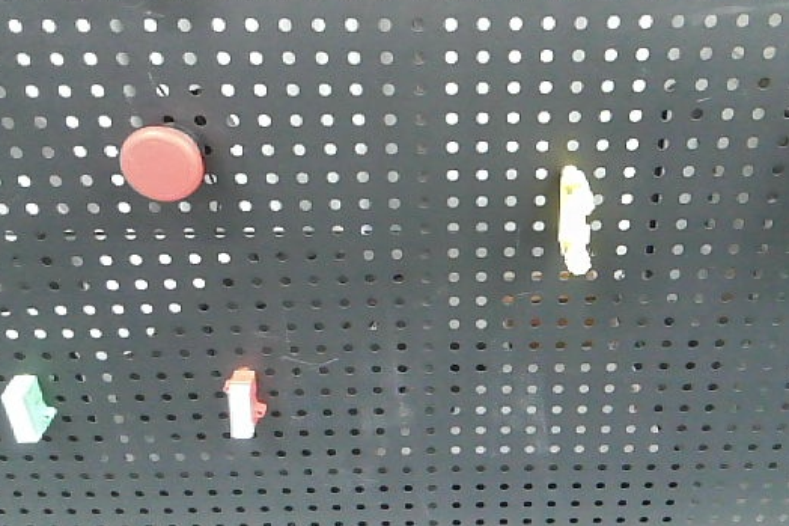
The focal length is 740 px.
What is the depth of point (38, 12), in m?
0.350
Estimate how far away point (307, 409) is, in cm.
45.9
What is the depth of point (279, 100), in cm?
37.1
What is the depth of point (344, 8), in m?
0.354
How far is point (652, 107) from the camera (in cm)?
38.0
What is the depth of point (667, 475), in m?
0.489
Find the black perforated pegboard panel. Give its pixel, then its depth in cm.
(336, 226), 40.4 cm
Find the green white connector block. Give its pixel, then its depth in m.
(29, 412), 0.432 m
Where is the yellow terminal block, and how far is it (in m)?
(574, 231), 0.367 m
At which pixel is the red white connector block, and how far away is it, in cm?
(246, 407), 43.7 cm
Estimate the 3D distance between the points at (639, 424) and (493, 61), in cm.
24.8
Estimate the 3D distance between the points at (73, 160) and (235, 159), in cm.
8.4
